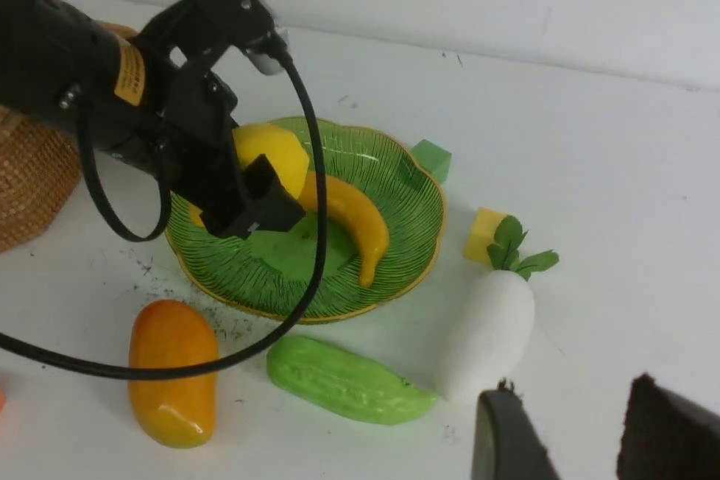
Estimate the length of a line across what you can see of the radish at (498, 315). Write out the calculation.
Real size ≈ 5.3 cm
Edge pixels: (465, 301), (531, 330)
Size in pixels = √((531 − 465)² + (330 − 301)²) = 72 px
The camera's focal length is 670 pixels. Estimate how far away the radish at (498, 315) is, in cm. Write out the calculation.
Distance from the camera = focal length × real size / size in pixels = 670 × 5.3 / 72 = 49.3 cm
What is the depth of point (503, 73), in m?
0.778
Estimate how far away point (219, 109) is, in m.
0.380
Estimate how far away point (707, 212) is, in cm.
64.4
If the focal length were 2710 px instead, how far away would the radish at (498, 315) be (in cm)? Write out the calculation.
Distance from the camera = focal length × real size / size in pixels = 2710 × 5.3 / 72 = 199.5 cm
